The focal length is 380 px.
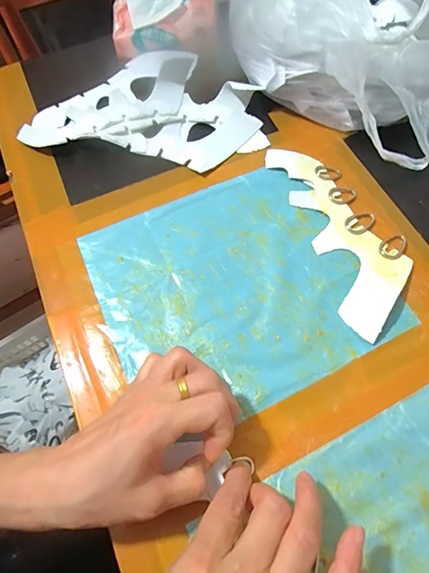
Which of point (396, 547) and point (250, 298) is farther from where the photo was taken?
point (250, 298)

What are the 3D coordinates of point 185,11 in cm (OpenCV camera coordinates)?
(-3.6, -33.9, 45.5)

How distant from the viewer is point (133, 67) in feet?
1.561

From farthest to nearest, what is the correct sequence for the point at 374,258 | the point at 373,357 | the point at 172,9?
the point at 172,9
the point at 374,258
the point at 373,357

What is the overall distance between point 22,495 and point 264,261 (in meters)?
0.254

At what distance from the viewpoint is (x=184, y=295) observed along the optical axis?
0.344 metres

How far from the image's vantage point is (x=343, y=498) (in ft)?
0.889

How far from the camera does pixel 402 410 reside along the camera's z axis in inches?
11.61

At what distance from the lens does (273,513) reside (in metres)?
0.222

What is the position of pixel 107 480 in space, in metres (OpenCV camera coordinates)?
(-0.063, 0.114, 0.227)

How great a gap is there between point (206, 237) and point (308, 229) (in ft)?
0.330

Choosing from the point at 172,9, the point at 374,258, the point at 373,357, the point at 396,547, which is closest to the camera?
the point at 396,547

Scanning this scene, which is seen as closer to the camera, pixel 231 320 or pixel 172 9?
pixel 231 320

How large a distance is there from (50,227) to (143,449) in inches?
9.84

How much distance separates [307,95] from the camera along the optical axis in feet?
1.337

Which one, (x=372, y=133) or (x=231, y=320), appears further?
(x=372, y=133)

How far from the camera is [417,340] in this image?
31.6 centimetres

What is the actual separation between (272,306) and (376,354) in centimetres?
9.4

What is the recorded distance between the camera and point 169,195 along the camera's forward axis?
396 millimetres

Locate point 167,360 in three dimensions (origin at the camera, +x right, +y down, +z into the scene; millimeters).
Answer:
(-34, 55, 280)

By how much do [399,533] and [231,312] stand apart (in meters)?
0.196

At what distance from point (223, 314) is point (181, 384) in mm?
91

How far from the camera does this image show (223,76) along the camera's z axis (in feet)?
1.445
